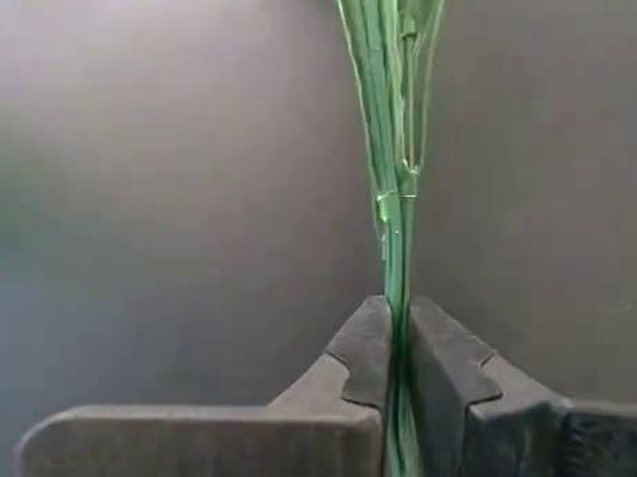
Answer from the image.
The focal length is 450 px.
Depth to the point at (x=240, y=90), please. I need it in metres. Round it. around 0.14 m
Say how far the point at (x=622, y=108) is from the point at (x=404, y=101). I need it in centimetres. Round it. around 8 cm
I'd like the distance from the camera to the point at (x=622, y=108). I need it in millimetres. around 127 mm
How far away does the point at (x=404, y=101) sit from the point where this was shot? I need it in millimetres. around 100 mm
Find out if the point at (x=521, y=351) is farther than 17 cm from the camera no
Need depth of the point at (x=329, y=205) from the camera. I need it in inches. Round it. around 5 in
